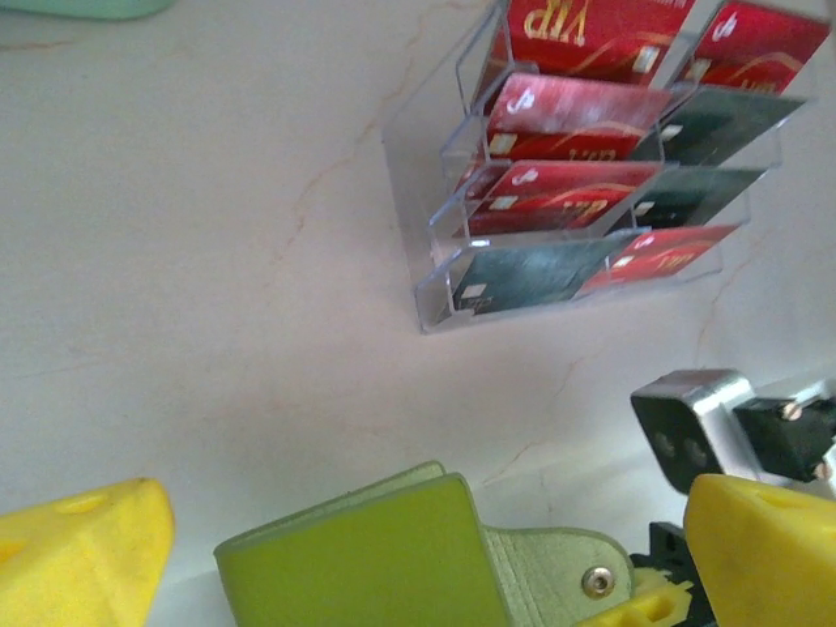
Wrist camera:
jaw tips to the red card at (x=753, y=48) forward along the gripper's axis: 7.3 inches
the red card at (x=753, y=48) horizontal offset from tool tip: right 5.7 inches
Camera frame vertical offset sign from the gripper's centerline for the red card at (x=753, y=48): up
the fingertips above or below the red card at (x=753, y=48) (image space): below
